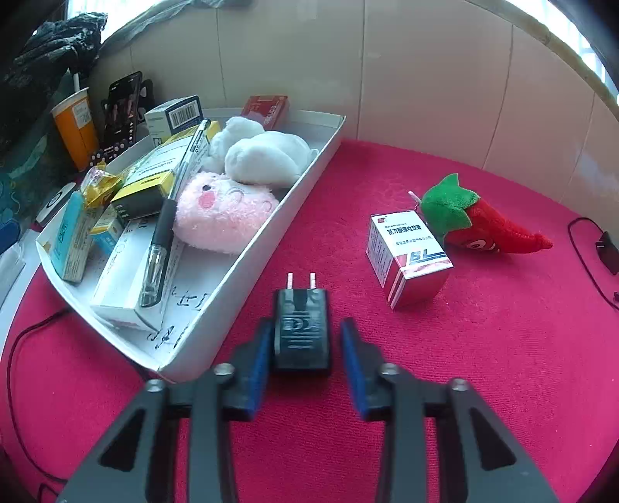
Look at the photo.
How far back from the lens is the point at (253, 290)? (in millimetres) Maybe 144 mm.
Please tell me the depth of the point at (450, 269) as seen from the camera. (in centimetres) It's 11.3 cm away.
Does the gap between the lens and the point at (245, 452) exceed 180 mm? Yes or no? No
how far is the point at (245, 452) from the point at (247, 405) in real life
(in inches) About 2.0 in apart.
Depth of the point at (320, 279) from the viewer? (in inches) 5.9 in or so.
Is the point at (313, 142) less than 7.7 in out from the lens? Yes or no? No
